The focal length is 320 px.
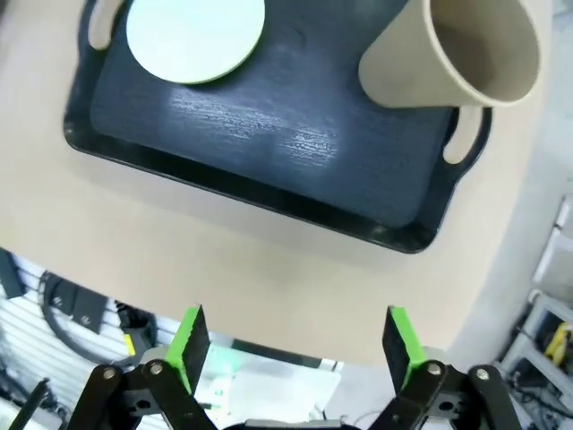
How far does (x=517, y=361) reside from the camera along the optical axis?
1327 millimetres

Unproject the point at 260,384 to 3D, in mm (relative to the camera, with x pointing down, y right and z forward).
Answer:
(255, -46, 476)

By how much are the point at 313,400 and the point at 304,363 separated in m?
0.09

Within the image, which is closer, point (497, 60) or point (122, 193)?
point (497, 60)

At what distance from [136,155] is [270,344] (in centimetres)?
24.7

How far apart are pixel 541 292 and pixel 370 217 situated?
1731 millimetres

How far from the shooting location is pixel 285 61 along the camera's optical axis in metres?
0.28

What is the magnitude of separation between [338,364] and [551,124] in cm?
158.5

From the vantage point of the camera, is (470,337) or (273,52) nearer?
(273,52)

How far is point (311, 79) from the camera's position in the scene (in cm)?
28.1

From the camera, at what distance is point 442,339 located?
37.2 cm

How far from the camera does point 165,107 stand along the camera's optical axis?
0.918ft

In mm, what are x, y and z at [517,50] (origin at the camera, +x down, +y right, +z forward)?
(-109, 143, 145)

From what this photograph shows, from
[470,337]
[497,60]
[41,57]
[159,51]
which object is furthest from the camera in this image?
[470,337]

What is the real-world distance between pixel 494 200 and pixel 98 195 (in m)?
0.44

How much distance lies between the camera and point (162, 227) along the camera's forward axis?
0.31 meters

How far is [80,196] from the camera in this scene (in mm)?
295

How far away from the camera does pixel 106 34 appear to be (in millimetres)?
255

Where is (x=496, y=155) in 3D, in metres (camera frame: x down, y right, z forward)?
(-0.081, 0.241, 0.316)

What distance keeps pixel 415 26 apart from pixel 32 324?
2.411 feet

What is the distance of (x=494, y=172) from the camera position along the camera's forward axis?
32.1cm

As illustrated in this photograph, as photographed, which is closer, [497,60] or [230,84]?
[497,60]

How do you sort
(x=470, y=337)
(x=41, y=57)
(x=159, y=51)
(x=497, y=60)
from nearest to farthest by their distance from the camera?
(x=497, y=60) → (x=159, y=51) → (x=41, y=57) → (x=470, y=337)
